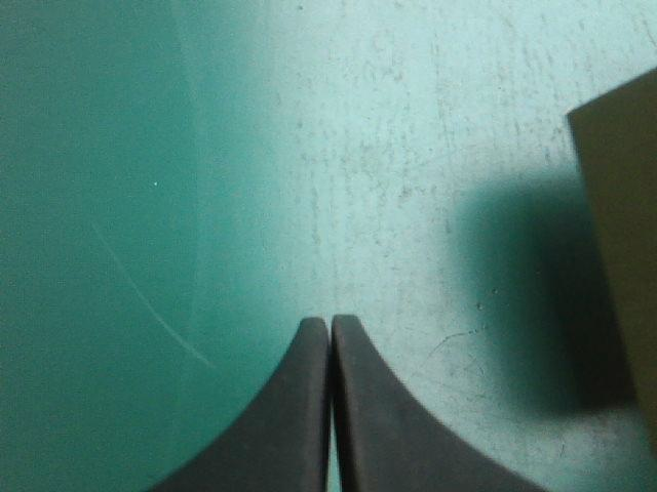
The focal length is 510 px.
- Which is closer: point x=450, y=349, point x=200, y=475?
- Point x=200, y=475.
- What is the distance between the camera and point x=390, y=276?
- 28.9 cm.
- Compute the depth of point x=400, y=52 in camera coordinates.
- 31.5 cm.
- What's the camera's distance to point x=366, y=250?
- 29.0 cm.
- distance from camera to point x=226, y=115?
- 29.6 cm.
- Where along the depth axis is point x=53, y=419, counting from the camera?
- 25.8 cm.
